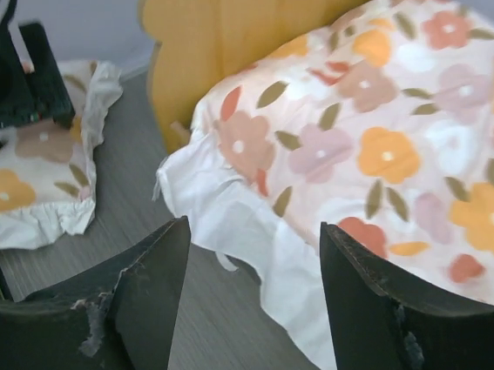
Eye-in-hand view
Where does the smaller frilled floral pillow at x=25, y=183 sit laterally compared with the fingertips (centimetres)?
26.1cm to the left
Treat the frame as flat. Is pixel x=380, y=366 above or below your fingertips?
below
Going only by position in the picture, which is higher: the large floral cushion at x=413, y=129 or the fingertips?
the large floral cushion at x=413, y=129
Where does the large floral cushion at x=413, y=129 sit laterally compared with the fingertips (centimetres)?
15.3cm to the right
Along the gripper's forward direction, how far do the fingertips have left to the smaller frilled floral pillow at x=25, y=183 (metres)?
0.187m
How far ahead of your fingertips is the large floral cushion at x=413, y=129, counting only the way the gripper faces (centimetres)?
19.7cm
